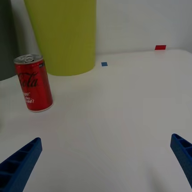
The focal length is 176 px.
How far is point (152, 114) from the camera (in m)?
0.332
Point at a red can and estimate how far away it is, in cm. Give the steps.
Location: (33, 83)
Endpoints: (27, 55), (41, 110)
Apparent span = sqrt((41 - 27)^2 + (110 - 55)^2) = 57 px
Actual span ≈ 11.2 cm
Depth = focal length * actual span / apparent span = 176 * 11.2 / 57 = 34.6 cm
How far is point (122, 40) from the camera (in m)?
0.663
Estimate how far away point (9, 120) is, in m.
0.334
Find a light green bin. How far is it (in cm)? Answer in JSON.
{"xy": [62, 27], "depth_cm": 43.4}
